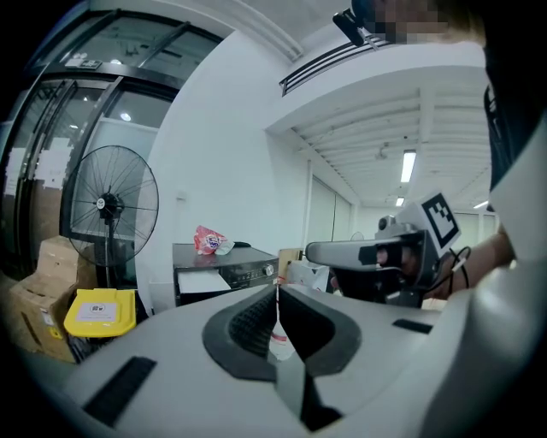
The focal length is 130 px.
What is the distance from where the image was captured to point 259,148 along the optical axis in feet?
5.220

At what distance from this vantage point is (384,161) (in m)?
2.029

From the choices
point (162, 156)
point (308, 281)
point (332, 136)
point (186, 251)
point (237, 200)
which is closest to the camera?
point (186, 251)

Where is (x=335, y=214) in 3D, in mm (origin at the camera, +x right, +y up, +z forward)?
(1799, 151, 3595)

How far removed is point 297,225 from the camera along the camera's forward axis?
2.205 m

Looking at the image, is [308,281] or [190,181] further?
[308,281]

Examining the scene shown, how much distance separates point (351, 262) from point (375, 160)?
3.082 m

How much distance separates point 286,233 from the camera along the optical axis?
2.018 meters

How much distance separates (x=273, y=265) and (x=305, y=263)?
1261 mm

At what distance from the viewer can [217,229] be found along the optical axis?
1287 mm

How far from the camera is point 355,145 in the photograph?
1.913m

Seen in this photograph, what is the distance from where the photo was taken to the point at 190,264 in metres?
0.496

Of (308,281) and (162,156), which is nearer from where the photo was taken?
(162,156)

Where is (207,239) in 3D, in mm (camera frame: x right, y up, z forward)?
(-403, -124, 716)

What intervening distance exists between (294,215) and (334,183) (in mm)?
1876

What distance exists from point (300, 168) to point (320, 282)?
1.952 meters

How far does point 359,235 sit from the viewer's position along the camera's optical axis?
331.3cm

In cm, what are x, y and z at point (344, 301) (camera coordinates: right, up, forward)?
(4.5, -5.4, 7.0)

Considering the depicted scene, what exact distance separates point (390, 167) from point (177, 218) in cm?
374.8

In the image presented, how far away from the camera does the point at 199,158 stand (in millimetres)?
1111

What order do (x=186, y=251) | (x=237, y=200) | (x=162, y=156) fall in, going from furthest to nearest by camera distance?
(x=237, y=200) > (x=162, y=156) > (x=186, y=251)

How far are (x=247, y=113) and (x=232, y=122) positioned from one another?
11.97 inches

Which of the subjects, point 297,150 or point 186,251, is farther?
point 297,150
